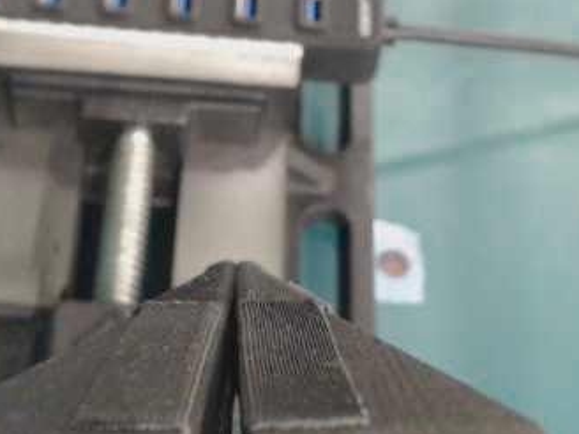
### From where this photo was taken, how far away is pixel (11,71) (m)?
0.294 meters.

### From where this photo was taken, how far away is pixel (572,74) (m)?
0.364 meters.

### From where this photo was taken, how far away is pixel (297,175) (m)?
0.324 meters.

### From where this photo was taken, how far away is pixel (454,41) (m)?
0.336 meters.

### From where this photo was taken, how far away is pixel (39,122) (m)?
0.308 meters.

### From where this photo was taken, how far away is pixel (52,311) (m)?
0.286 meters.

